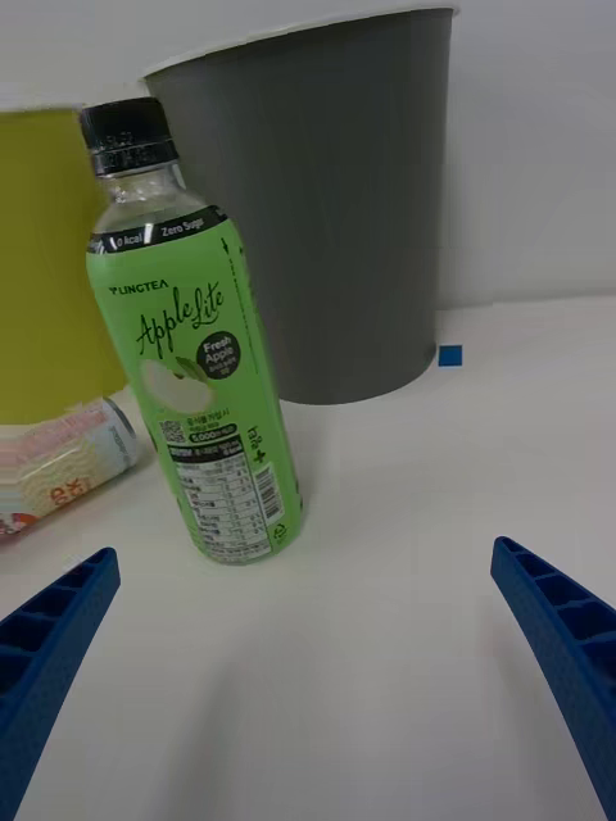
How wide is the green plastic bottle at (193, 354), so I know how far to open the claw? ~5.8 centimetres.
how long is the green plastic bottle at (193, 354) ~20.2 centimetres.
